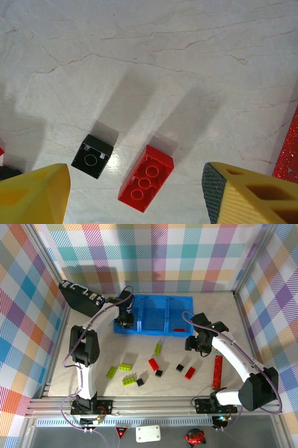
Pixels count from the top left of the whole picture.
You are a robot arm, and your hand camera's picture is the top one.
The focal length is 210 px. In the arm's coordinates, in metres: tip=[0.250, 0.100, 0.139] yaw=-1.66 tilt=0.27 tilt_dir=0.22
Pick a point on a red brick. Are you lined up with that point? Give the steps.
Red brick: pixel (146, 179)
Going straight down, the gripper lands at: (145, 102)
Offset right in the image ~ 0.001 m
Offset up in the image ~ -0.074 m
Image right, in the arm's axes = (cos(yaw), sin(yaw)) = (cos(-1.66), sin(-1.66)) = (-0.089, -0.996)
Image up, in the arm's axes = (-sin(yaw), cos(yaw)) = (0.996, -0.089)
Move = offset right * image right + offset up * image up = 0.001 * (-0.089, -0.996) + (-0.074) * (0.996, -0.089) = (-0.074, 0.006) m
New position = tip + move = (0.250, 0.100) + (-0.074, 0.006) = (0.176, 0.106) m
Length of the move = sqrt((-0.074)**2 + 0.006**2) = 0.074 m
Lined up (within 0.02 m)? 0.074 >= 0.02, so no
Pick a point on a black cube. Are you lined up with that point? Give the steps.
Black cube: pixel (92, 156)
Going straight down, the gripper lands at: (145, 102)
Offset right in the image ~ -0.054 m
Offset up in the image ~ -0.052 m
Image right, in the arm's axes = (cos(yaw), sin(yaw)) = (cos(-1.66), sin(-1.66)) = (-0.089, -0.996)
Image up, in the arm's axes = (-sin(yaw), cos(yaw)) = (0.996, -0.089)
Move = offset right * image right + offset up * image up = -0.054 * (-0.089, -0.996) + (-0.052) * (0.996, -0.089) = (-0.047, 0.058) m
New position = tip + move = (0.250, 0.100) + (-0.047, 0.058) = (0.203, 0.158) m
Length of the move = sqrt((-0.047)**2 + 0.058**2) = 0.075 m
Lined up (within 0.02 m)? 0.075 >= 0.02, so no
